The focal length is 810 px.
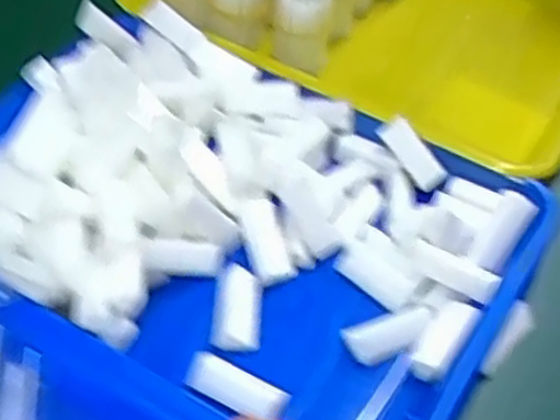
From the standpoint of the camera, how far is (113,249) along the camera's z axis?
41.7cm

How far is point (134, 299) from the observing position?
40.5 cm

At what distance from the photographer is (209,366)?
403mm

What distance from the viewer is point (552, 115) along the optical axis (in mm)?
687

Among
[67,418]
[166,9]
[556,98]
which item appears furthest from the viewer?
[556,98]

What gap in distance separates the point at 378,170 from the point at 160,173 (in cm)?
14.0

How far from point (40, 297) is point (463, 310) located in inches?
8.73

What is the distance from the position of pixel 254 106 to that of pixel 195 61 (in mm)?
50

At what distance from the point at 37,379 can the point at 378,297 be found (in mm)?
189

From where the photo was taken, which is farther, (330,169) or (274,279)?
(330,169)

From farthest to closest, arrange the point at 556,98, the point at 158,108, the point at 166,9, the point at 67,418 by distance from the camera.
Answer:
the point at 556,98, the point at 166,9, the point at 158,108, the point at 67,418

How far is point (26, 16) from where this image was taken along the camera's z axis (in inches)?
57.57

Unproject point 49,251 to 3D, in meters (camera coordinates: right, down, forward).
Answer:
(-0.120, 0.022, 0.417)

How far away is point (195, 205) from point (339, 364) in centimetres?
11.7

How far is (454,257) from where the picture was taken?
438 millimetres

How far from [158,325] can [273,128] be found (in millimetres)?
163

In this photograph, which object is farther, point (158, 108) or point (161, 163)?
point (158, 108)

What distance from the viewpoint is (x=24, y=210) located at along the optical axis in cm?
44.8

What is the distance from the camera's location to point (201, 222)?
0.45m

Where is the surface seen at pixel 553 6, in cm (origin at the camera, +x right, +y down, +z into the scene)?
(21.7, -16.1, 65.6)

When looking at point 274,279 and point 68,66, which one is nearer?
point 274,279

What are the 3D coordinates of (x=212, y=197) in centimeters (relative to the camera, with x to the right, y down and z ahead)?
(-3.9, -0.7, 46.6)

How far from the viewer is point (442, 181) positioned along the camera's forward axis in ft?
1.64
